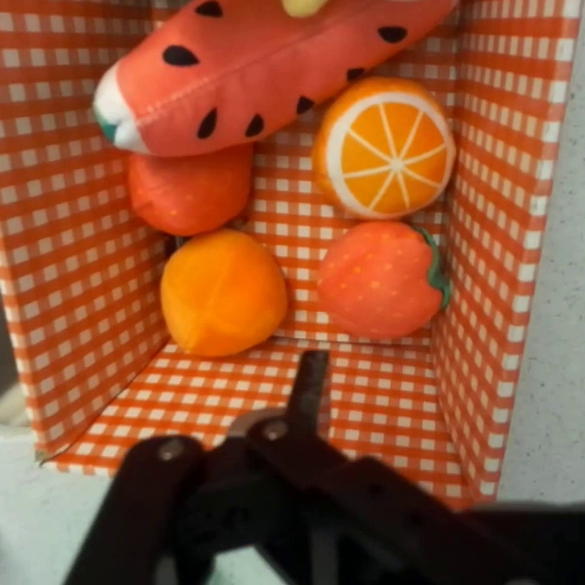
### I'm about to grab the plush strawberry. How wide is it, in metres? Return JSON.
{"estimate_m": 0.05}

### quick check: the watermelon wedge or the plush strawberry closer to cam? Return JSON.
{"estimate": "watermelon wedge"}

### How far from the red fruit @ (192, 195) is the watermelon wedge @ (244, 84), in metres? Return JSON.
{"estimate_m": 0.06}

